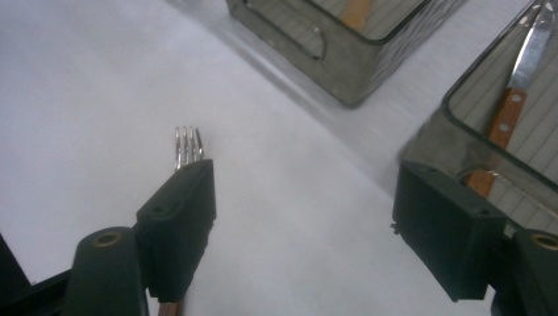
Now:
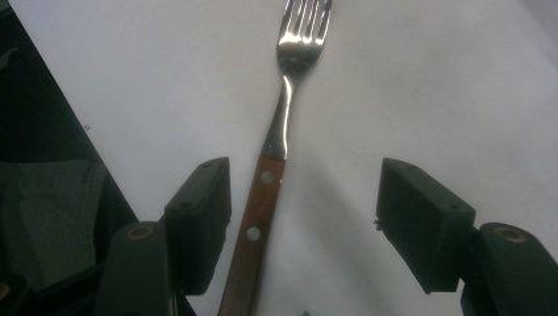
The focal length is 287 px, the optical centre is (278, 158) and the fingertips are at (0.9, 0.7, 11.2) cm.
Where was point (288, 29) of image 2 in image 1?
[180, 161]
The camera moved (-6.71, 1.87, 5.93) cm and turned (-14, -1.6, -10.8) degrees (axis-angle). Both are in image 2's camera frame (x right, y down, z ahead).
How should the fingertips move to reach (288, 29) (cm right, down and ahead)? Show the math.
In image 1: (180, 161)
Lens distortion: small
Without the rotation = (180, 161) rotated by (14, 1.6, 10.8) degrees = (193, 72)
Shift in x = 193 - 288 = -95 px
Pixels from centre = 193 - 278 = -85 px
Depth = (focal length * move right - pixels from centre * move ahead) / shift = (287 * (-6.71) - (-85) * 5.93) / (-95) = (-1925.77 - (-504.05)) / (-95) = -1421.72 / (-95) = 15.0 cm
Right of the camera = (x - centre x) * depth / focal length = (288 - 278) * 15.0 / 287 = 0.5 cm
Down from the camera = (y - centre y) * depth / focal length = (29 - 158) * 15.0 / 287 = -6.7 cm
Offset = (right, down, depth) - fingertips = (0.5, -6.7, 15.0) - (0.9, 0.7, 11.2) = (-0.4, -7.4, 3.8) cm
If I closed now, would that point be between the fingertips? no
